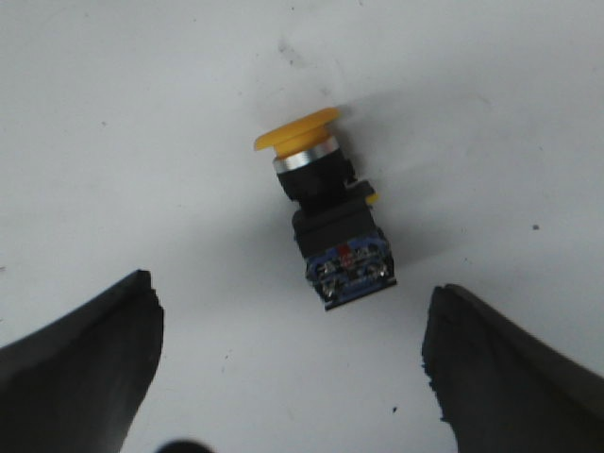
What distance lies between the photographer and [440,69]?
0.665 feet

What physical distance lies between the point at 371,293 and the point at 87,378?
0.12 meters

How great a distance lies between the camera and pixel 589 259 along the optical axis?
0.675 feet

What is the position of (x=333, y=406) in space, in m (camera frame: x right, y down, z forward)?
(0.015, 0.095, 0.220)

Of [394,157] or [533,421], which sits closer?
[533,421]

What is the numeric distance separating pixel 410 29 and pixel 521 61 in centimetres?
4.9

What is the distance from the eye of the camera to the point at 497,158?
0.672ft

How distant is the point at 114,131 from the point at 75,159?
2.3cm

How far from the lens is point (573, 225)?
205 mm

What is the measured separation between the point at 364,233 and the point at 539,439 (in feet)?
0.37

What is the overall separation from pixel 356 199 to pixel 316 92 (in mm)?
56

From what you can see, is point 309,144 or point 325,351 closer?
point 309,144

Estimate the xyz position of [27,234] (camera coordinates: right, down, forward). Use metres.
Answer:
(-0.130, 0.014, 0.221)

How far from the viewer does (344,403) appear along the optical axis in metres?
0.22

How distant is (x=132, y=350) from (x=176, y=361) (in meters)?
0.13

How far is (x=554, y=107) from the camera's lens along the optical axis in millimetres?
201

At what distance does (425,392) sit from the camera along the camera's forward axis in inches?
8.53

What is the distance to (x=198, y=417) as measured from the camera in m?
0.23

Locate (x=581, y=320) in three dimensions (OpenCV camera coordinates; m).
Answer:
(0.125, 0.051, 0.208)

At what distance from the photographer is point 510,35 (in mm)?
199

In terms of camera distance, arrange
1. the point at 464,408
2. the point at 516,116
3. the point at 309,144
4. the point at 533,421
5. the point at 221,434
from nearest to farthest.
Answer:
the point at 533,421, the point at 464,408, the point at 309,144, the point at 516,116, the point at 221,434

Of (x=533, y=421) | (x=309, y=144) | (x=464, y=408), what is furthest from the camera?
(x=309, y=144)

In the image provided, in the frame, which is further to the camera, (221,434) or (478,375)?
(221,434)
